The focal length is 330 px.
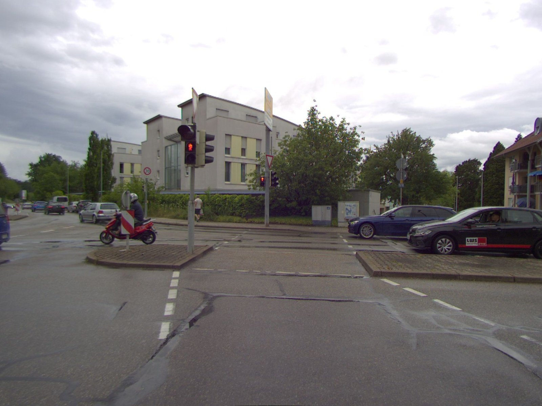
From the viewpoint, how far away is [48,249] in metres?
7.82

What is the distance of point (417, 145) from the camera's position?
4033cm

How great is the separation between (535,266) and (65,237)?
1263 centimetres

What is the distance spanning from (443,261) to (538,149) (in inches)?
1549

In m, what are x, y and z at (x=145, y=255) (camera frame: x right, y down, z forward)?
(-2.63, 1.06, 7.01)

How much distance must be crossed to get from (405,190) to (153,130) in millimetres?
34797

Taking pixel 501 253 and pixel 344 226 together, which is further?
pixel 344 226

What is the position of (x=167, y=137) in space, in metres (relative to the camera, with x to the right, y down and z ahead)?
(-14.34, -8.73, 46.44)

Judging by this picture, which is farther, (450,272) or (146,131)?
(146,131)

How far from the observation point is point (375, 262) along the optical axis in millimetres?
6842

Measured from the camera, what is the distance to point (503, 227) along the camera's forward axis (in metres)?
9.11

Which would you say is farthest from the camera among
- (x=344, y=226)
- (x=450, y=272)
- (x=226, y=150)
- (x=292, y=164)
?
(x=226, y=150)

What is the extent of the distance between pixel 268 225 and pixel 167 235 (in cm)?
696

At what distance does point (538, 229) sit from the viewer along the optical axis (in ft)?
29.4

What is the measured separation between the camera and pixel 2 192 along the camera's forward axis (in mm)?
9396

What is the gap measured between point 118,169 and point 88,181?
7995 mm

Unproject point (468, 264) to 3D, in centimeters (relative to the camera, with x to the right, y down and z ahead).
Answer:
(423, 127, 711)

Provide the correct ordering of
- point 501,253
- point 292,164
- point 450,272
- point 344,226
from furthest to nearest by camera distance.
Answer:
point 292,164, point 344,226, point 501,253, point 450,272

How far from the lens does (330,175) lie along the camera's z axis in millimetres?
21122

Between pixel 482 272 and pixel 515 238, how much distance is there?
3.65 metres

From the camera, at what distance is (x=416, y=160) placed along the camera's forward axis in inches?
1479

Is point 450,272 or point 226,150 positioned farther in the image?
point 226,150

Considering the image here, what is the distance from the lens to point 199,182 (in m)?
37.3
